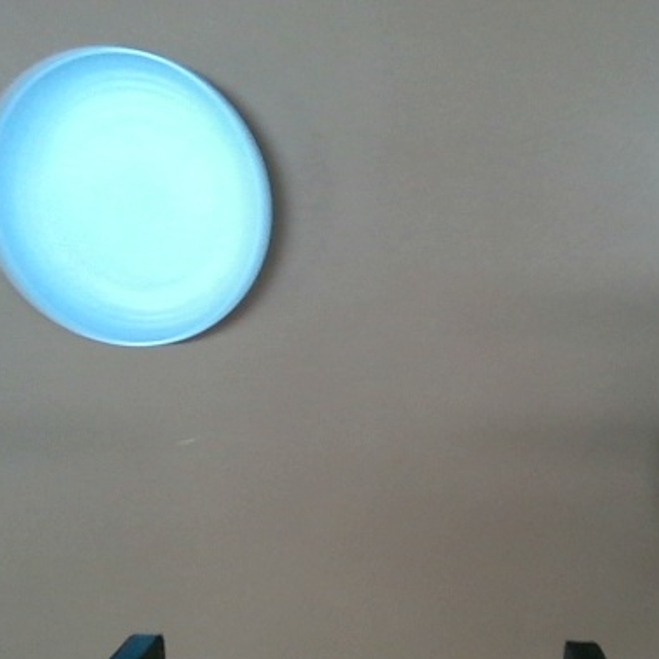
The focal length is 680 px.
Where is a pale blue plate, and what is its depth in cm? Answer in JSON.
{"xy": [126, 186], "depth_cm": 48.1}
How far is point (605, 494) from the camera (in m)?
0.554
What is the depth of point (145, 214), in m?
0.486
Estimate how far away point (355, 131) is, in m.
0.476
